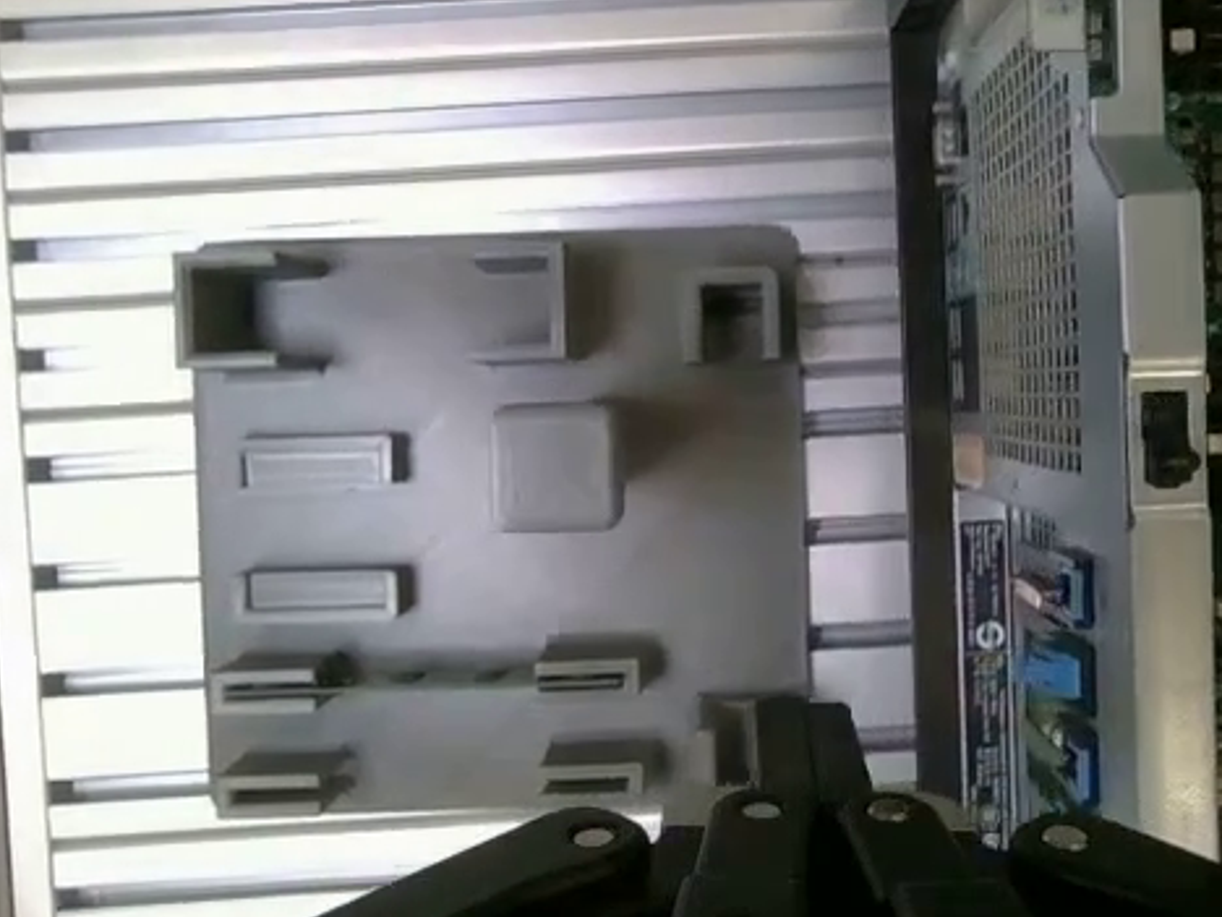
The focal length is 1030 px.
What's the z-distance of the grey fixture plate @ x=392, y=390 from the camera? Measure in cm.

36.7

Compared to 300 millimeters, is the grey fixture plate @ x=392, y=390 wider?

no

